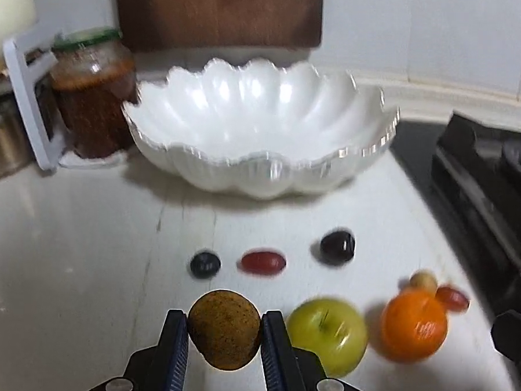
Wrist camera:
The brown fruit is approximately 2.4 cm in width.
